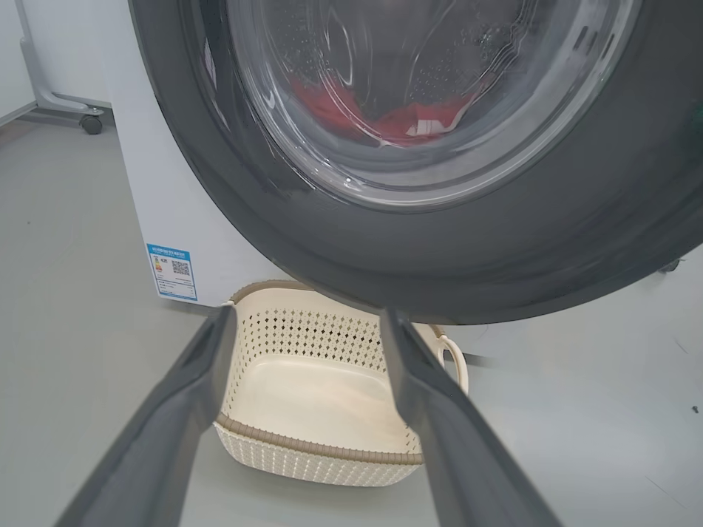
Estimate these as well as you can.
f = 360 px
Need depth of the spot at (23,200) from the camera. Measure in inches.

23.8 inches

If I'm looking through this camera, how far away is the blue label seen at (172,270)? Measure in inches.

19.4 inches

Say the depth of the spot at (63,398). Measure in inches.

15.6 inches

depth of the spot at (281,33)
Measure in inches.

13.5 inches

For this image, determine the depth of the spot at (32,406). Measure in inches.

14.9 inches

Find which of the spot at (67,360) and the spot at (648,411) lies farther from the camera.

The spot at (648,411)

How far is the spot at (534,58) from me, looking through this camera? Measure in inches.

13.6 inches

